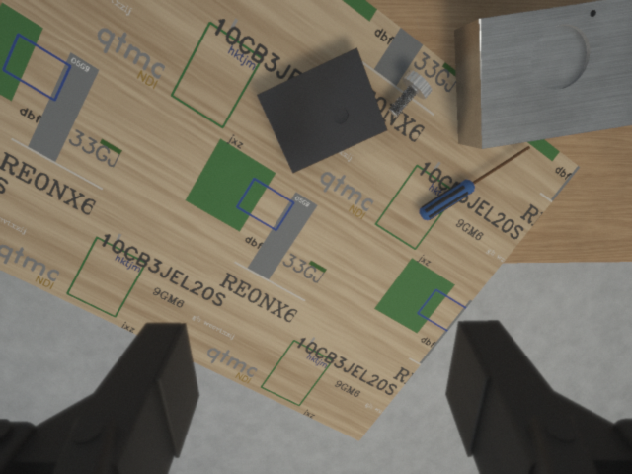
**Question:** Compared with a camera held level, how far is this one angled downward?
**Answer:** 72°.

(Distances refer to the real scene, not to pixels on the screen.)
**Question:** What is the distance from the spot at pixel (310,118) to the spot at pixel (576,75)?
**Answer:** 9.4 inches.

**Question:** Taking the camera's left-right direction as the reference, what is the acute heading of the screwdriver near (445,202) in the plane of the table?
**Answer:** 33°.

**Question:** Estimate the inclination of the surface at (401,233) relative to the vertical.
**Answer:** 90°.

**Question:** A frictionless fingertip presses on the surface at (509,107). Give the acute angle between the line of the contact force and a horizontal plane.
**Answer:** 90°.

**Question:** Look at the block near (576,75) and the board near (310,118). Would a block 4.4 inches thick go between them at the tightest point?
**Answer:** No.

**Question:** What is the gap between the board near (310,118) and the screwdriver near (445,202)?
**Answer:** 3.5 inches.

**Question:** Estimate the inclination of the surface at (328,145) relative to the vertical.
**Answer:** 90°.

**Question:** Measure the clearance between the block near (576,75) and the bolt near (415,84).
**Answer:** 1.2 inches.

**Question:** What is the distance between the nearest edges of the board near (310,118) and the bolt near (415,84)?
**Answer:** 0.3 inches.

